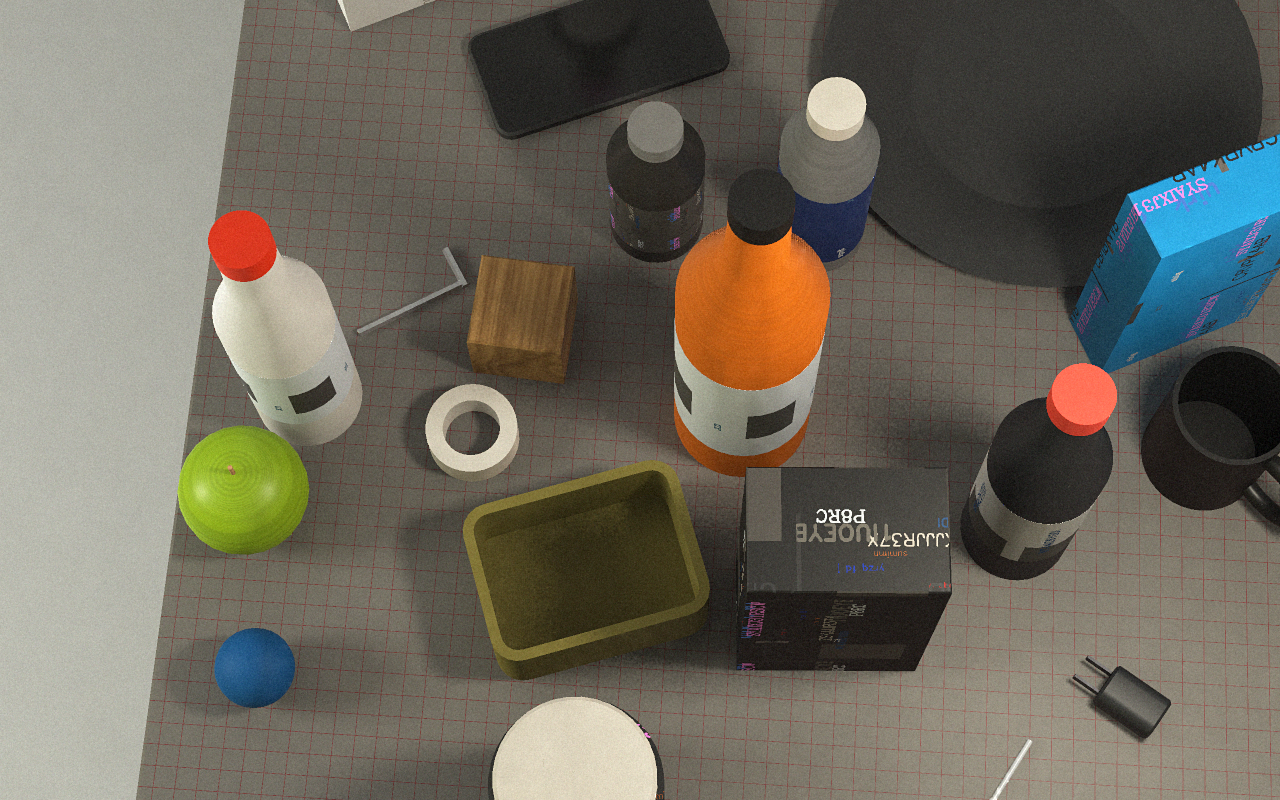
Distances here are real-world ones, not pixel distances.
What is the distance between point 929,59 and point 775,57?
0.299 feet

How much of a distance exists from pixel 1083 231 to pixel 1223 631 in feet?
0.79

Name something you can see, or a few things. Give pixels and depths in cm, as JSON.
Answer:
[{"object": "plate", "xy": [1039, 117], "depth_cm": 138.0}, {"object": "ball", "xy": [254, 667], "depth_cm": 124.2}]

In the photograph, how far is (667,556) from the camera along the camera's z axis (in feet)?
4.26

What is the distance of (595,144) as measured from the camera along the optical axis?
4.535ft

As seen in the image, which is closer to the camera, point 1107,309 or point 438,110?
point 1107,309

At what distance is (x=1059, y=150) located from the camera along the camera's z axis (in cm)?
137.4

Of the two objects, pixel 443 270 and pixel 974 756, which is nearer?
pixel 974 756

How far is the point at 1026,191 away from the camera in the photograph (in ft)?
4.48

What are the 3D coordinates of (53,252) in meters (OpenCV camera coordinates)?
(-0.551, -0.139, 2.213)

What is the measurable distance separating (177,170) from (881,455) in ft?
3.65

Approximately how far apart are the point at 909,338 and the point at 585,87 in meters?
0.24

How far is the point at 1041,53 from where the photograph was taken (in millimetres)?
1394

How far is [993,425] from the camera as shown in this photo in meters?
1.32

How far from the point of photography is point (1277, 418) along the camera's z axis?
1266 mm

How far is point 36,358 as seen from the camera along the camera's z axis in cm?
217.9

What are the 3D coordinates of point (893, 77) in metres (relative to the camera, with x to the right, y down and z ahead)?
(0.149, -0.190, 1.386)

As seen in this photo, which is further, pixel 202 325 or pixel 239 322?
pixel 202 325
